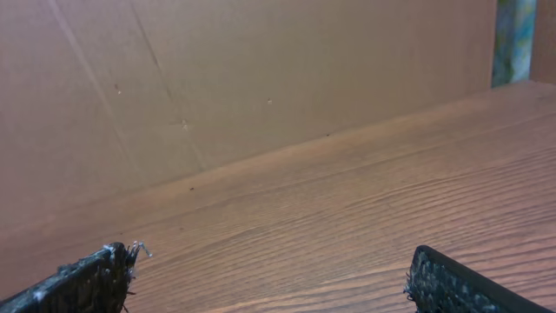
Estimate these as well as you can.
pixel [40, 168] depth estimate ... 64 centimetres
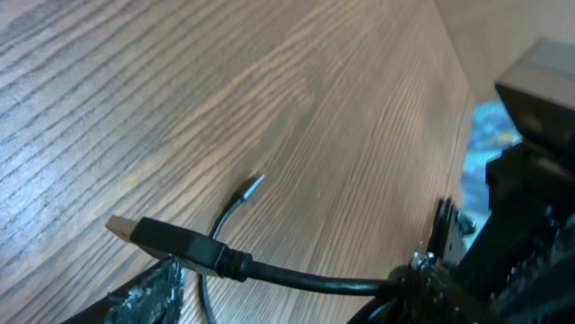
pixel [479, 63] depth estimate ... 76 centimetres
